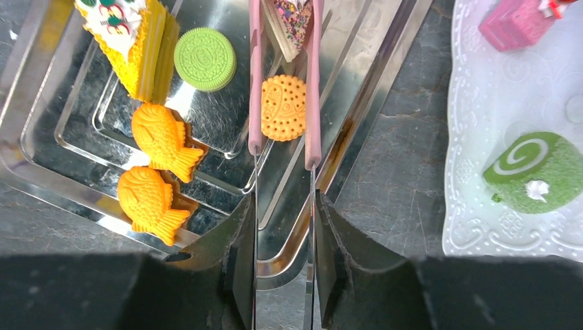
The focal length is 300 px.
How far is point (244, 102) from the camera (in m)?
0.23
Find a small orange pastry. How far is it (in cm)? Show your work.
Pixel: (159, 130)
Opposite edges: (140, 106), (191, 180)
Span in pixels = √((191 - 140)² + (180 - 106)²) = 90 px
Physical span ≈ 6.4 cm
Depth = focal length × physical span / span in pixels = 300 × 6.4 / 90 = 21.3 cm
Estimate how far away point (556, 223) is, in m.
0.24
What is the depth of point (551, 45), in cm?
23.6
